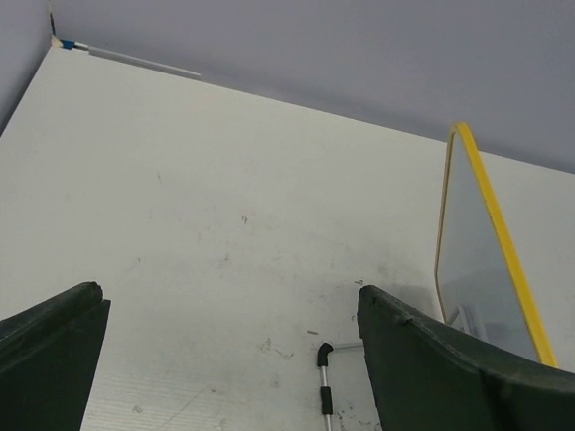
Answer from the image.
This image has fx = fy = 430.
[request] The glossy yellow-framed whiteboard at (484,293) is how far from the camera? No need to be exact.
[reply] 27 cm
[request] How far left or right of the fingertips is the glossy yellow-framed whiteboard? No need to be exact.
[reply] 16 cm to the right
